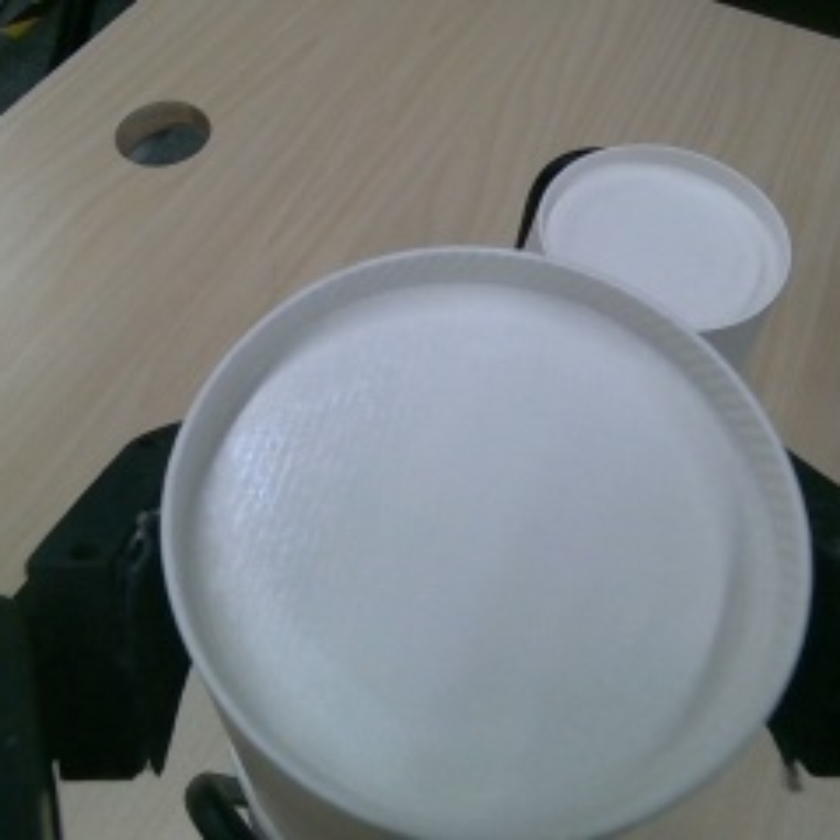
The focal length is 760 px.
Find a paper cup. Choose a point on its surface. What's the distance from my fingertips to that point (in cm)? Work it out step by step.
Where the fingertips would meet: at (437, 471), depth ≈ 11.4 cm
Paper cup: at (652, 218), depth ≈ 16.4 cm
Forward = object depth − fingertip depth = 16.4 − 11.4 = 5.0 cm
Right of the fingertips ≈ 5.1 cm
Down from the fingertips ≈ -5.1 cm
Distance = √(forward² + right² + down²) = √(5.0² + 5.1² + (-5.1)²) = 8.8 cm
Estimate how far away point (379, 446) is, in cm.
8.1
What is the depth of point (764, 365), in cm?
32.1
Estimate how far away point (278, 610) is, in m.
0.07
